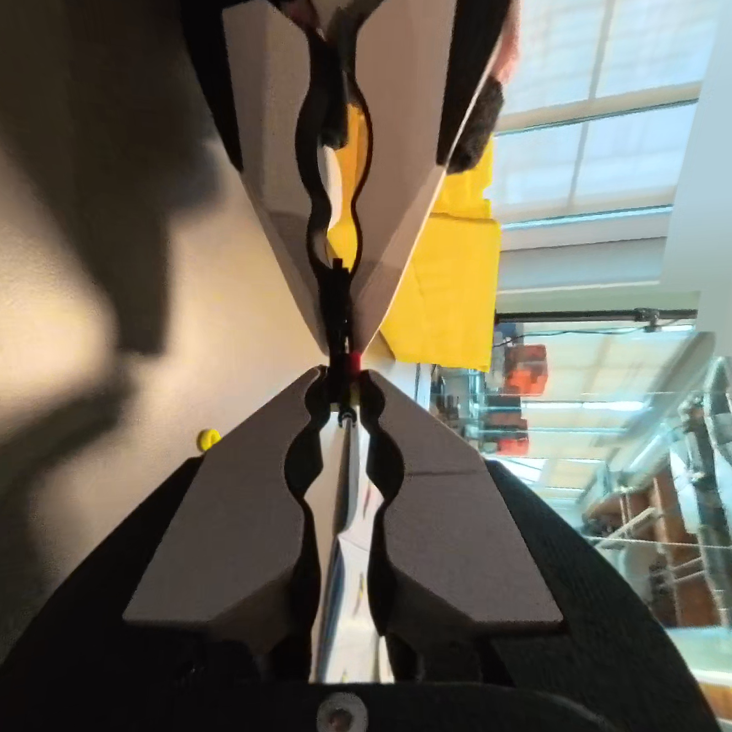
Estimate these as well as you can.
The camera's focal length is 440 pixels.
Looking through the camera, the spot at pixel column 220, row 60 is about 13.7 centimetres away.
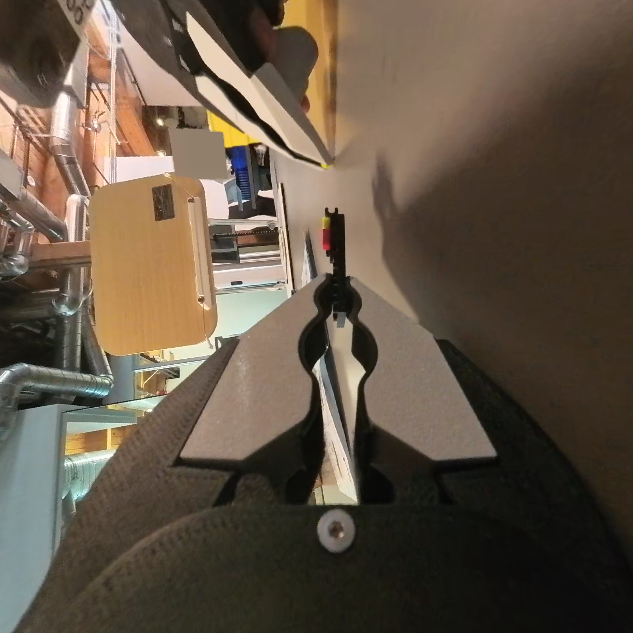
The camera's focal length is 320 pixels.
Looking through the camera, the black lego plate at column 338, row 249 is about 13.4 centimetres away.
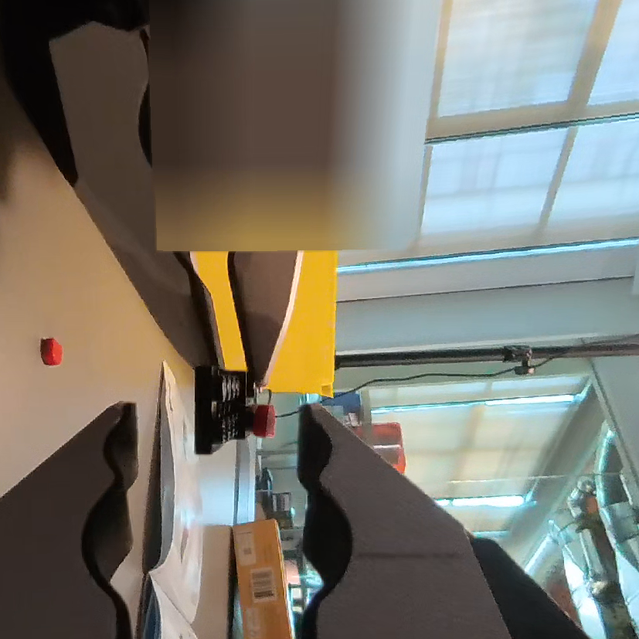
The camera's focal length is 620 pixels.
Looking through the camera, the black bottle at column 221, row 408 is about 12.8 centimetres away.
